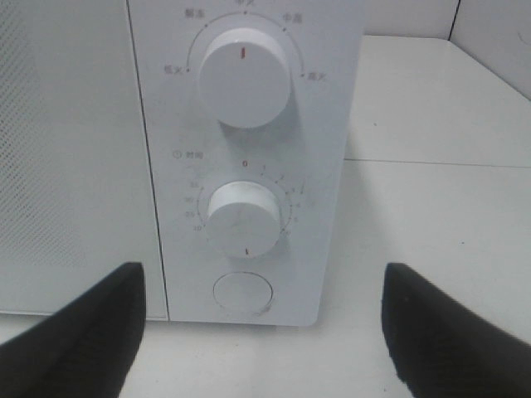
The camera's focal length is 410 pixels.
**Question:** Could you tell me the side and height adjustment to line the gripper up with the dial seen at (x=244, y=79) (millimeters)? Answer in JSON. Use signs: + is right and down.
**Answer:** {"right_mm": -7, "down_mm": -52}

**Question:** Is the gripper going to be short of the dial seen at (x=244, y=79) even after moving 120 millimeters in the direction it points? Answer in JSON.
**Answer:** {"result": false}

